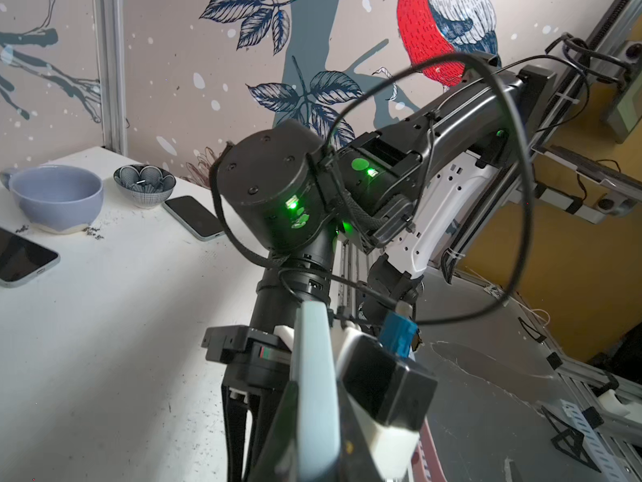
* **pixel (79, 283) compared to pixel (158, 69), nearer:** Pixel (79, 283).
* **depth of pixel (472, 171):** 38 centimetres.
* **pixel (609, 245) minus pixel (77, 73) depth:** 22 centimetres.
* **pixel (215, 30) depth (from camera):** 60 centimetres.
